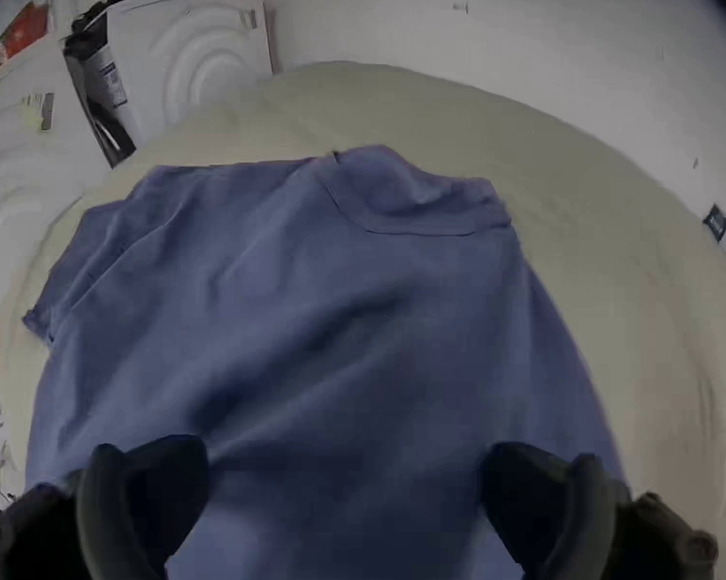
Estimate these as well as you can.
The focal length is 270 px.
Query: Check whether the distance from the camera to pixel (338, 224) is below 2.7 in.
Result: nope
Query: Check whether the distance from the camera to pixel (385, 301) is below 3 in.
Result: nope
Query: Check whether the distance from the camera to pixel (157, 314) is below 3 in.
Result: nope
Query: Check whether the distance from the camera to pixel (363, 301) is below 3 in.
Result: nope
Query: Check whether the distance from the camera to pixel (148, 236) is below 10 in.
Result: yep
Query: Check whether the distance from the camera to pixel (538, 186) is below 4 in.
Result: nope
